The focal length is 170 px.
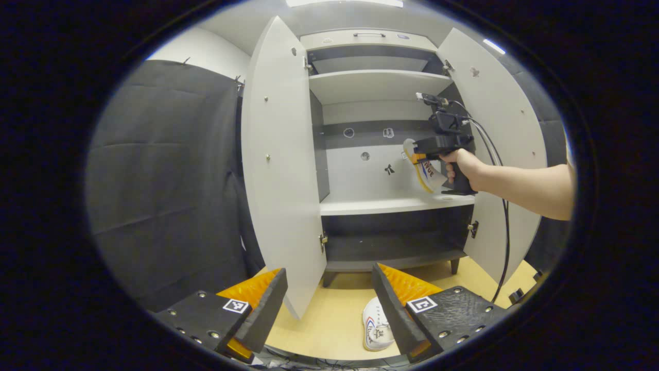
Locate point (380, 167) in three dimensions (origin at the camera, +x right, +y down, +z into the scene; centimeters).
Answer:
(20.0, -8.9, 62.3)

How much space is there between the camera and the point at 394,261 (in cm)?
40.8

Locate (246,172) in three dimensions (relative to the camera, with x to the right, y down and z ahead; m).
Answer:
(-0.092, -0.018, 0.165)

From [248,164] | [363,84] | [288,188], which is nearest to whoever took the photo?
[248,164]

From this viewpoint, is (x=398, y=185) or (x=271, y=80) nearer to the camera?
(x=271, y=80)

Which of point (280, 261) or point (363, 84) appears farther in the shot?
point (363, 84)

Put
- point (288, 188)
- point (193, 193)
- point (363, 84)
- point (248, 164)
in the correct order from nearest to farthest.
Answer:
point (248, 164), point (288, 188), point (363, 84), point (193, 193)

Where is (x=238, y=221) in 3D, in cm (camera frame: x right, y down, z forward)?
(-54.7, 23.2, 85.2)

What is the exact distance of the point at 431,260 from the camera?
0.364m

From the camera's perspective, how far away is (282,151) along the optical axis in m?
0.238

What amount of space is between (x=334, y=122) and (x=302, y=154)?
39.0 cm

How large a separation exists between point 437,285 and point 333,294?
1.127 ft

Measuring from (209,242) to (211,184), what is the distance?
381mm

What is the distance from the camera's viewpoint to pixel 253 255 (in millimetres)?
872

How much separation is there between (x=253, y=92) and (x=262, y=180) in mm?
127

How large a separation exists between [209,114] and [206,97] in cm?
16.9

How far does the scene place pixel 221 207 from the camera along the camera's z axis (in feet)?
2.478

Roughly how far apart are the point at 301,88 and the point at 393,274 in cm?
42.9

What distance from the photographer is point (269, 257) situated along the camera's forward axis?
179 mm

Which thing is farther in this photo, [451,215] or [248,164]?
[451,215]

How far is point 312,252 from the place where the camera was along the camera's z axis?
1.104 feet

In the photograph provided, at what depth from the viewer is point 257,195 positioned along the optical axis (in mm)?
173

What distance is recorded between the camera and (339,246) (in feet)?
1.790
